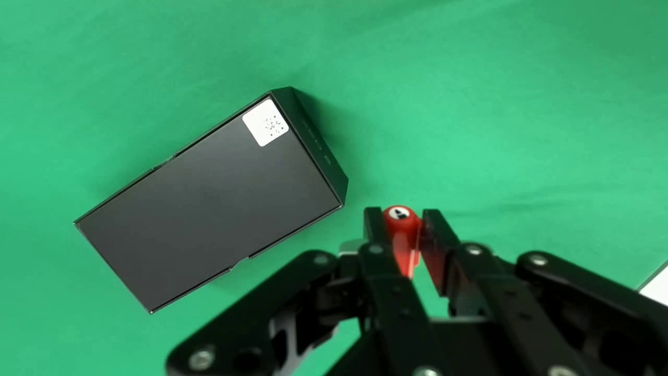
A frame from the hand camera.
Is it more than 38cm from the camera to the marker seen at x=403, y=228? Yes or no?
No
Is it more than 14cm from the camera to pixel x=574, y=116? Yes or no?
Yes
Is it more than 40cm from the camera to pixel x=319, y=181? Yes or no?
No
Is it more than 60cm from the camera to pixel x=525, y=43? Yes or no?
No
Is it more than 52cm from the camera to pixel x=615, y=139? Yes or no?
No
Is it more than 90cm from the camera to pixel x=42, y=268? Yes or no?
No
